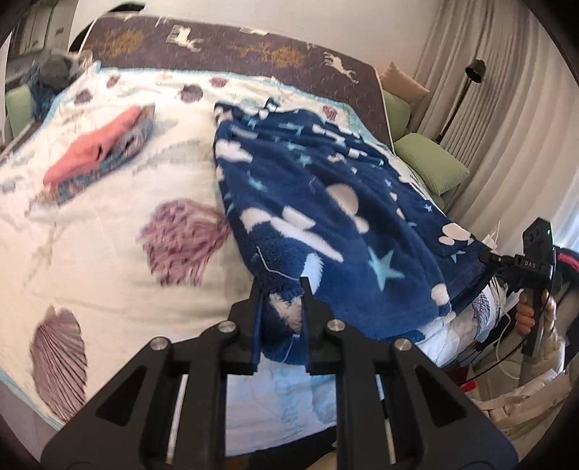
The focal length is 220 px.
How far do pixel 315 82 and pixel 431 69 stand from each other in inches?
45.46

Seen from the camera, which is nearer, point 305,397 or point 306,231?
point 305,397

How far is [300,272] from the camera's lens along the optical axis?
4.99 inches

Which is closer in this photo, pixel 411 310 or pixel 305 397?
pixel 305 397

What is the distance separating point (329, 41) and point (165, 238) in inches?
63.75

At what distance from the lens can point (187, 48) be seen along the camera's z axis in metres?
0.789

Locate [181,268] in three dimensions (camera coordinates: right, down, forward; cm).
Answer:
(-8.1, 3.1, 16.7)

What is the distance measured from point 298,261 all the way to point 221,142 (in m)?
0.236

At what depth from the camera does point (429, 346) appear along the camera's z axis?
173 millimetres

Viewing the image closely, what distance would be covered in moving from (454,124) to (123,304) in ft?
5.903

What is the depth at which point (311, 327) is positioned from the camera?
0.256 feet

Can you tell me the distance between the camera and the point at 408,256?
0.689ft

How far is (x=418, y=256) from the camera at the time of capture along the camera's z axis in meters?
0.215

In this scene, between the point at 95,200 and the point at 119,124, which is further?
the point at 119,124

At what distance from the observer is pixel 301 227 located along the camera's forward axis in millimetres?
184

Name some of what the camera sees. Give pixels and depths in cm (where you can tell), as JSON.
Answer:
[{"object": "fluffy navy garment", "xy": [326, 203], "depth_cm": 23.3}, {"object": "white quilt", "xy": [109, 253], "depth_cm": 16.1}, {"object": "floor lamp", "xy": [470, 72]}]

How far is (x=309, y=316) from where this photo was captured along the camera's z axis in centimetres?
8.6

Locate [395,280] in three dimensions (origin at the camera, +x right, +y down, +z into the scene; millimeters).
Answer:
(108, 48, 191)
